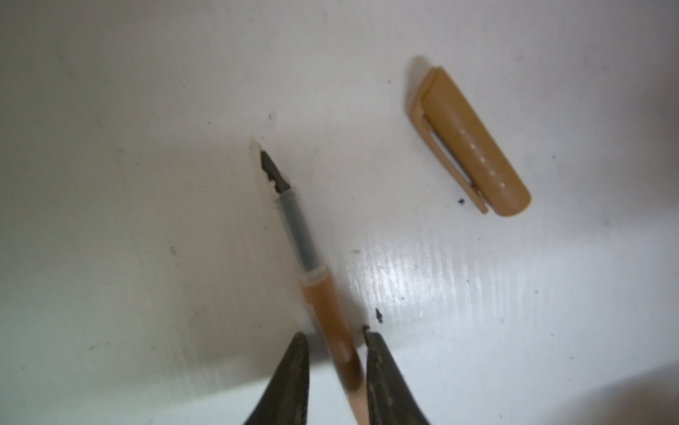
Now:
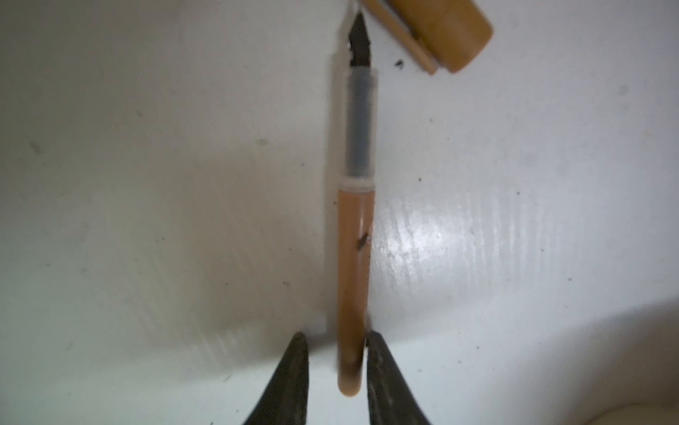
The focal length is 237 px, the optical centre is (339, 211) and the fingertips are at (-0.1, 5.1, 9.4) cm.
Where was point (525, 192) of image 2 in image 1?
[542, 291]
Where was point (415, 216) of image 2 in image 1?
[461, 307]
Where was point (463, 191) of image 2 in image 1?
[498, 290]
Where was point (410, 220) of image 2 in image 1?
[456, 309]
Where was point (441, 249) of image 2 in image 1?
[477, 332]
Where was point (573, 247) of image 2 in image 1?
[574, 333]
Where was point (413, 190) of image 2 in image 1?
[462, 288]
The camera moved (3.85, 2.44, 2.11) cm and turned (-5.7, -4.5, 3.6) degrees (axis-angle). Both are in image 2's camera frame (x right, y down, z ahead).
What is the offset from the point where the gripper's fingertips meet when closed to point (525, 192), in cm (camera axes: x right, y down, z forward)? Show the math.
Same point in image 1: (542, 291)
Lens distortion: small, but non-square pixels can throw off triangulation
Depth: about 8.2 cm
Right of the camera = (x - centre x) * depth / focal length = (525 - 339) * 8.2 / 237 = 6.4 cm
Down from the camera = (y - centre y) * depth / focal length = (192 - 211) * 8.2 / 237 = -0.7 cm
From the fingertips = (right, down, depth) - fingertips = (6.4, -0.7, 8.2) - (-0.1, 5.1, 9.4) = (6.5, -5.8, -1.2) cm
Between the fingers? no
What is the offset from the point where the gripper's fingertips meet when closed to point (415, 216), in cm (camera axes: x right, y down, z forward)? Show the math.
Same point in image 1: (461, 307)
Lens distortion: small
Corrected for the turn = (461, 307) rotated by (5.7, 4.5, -3.6) degrees = (486, 276)
Disparity in x = 486 - 415 = 71 px
Pixels from centre = 486 - 339 = 147 px
Depth = (focal length * move right - pixels from centre * move ahead) / disparity = (237 * 3.85 - 147 * 2.11) / 71 = (912.45 - 310.17) / 71 = 602.28 / 71 = 8.5 cm
Right of the camera = (x - centre x) * depth / focal length = (415 - 339) * 8.5 / 237 = 2.7 cm
Down from the camera = (y - centre y) * depth / focal length = (216 - 211) * 8.5 / 237 = 0.2 cm
From the fingertips = (right, down, depth) - fingertips = (2.7, 0.2, 8.5) - (-0.1, 5.1, 9.4) = (2.8, -4.9, -0.9) cm
Between the fingers? no
